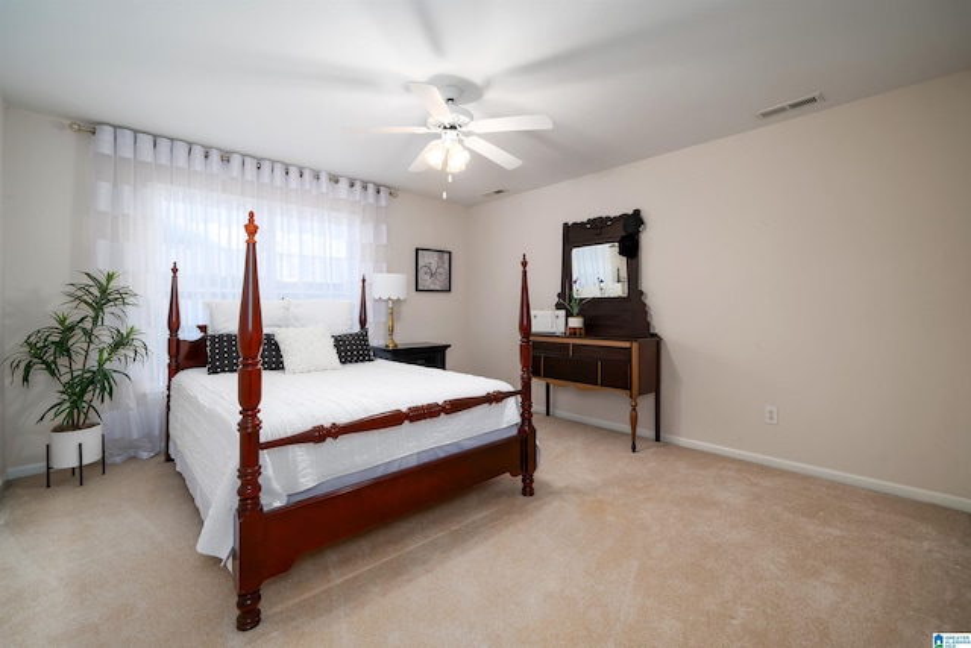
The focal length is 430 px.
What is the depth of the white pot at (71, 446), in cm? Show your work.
Edge pixels: (48, 444), (102, 444)
Actual size ≈ 34.2 cm
Size in pixels = 102 - 48 = 54 px
Distance = focal length × actual size / size in pixels = 430 × 34.2 / 54 = 272.3 cm
